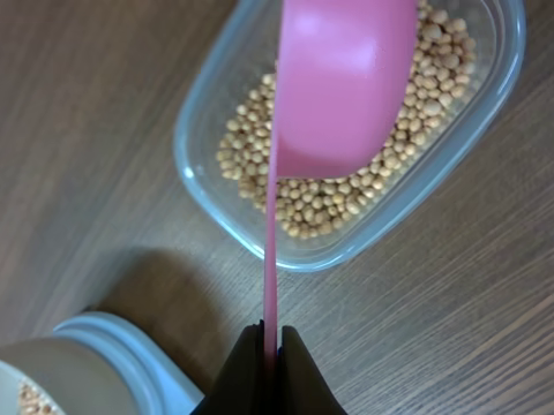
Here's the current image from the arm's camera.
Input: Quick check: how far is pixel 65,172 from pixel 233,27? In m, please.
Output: 0.233 m.
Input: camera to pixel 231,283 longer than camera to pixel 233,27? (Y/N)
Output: Y.
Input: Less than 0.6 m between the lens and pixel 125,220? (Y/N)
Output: Y.
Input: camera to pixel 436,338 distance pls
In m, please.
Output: 0.242 m.
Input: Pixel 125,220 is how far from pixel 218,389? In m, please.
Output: 0.278 m.
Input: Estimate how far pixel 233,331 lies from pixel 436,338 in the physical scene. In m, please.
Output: 0.148 m.
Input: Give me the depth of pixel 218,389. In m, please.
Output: 0.062 m.
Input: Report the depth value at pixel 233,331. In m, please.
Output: 0.295 m.
